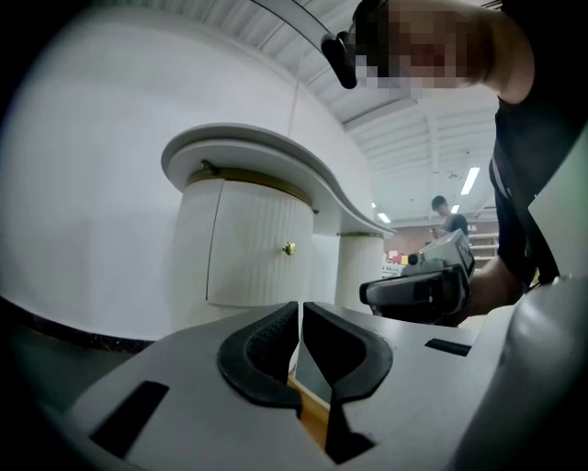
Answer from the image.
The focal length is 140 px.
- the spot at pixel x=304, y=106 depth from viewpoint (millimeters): 1176
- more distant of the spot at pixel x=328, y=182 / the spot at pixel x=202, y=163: spot at pixel x=328, y=182
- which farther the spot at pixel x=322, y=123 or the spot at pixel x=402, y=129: spot at pixel x=402, y=129
